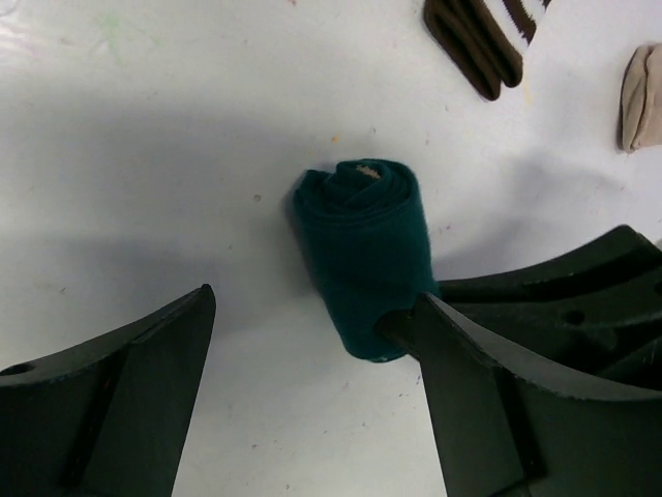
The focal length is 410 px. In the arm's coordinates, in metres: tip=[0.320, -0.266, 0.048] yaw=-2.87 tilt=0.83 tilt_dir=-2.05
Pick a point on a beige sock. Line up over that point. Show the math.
Beige sock: pixel (642, 85)
Going straight down, the gripper lands at: (266, 270)
Gap right in the picture ≈ 0.298 m
Gap up in the picture ≈ 0.090 m
Picture right, in the arm's axes = (cos(yaw), sin(yaw)) = (cos(-2.87), sin(-2.87)) = (-0.963, -0.268)
Picture up, in the arm's axes = (-sin(yaw), cos(yaw)) = (0.268, -0.963)
Move = gap right × picture right + gap up × picture up = 0.298 × (-0.963, -0.268) + 0.090 × (0.268, -0.963) = (-0.263, -0.167) m
New position = tip + move = (0.320, -0.266) + (-0.263, -0.167) = (0.057, -0.433) m
Length of the move = √((-0.263)² + (-0.167)²) = 0.312 m
Lined up before moving (within 0.02 m)? 0.312 ≥ 0.02, so no
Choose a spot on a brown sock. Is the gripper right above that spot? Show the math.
Brown sock: pixel (486, 35)
Going straight down, the gripper lands at: (266, 270)
Gap right in the picture ≈ 0.113 m
Gap up in the picture ≈ 0.104 m
Picture right, in the arm's axes = (cos(yaw), sin(yaw)) = (cos(-2.87), sin(-2.87)) = (-0.963, -0.268)
Picture up, in the arm's axes = (-sin(yaw), cos(yaw)) = (0.268, -0.963)
Move = gap right × picture right + gap up × picture up = 0.113 × (-0.963, -0.268) + 0.104 × (0.268, -0.963) = (-0.081, -0.130) m
New position = tip + move = (0.320, -0.266) + (-0.081, -0.130) = (0.239, -0.396) m
Length of the move = √((-0.081)² + (-0.130)²) = 0.153 m
Lined up (within 0.02 m)? 0.153 ≥ 0.02, so no
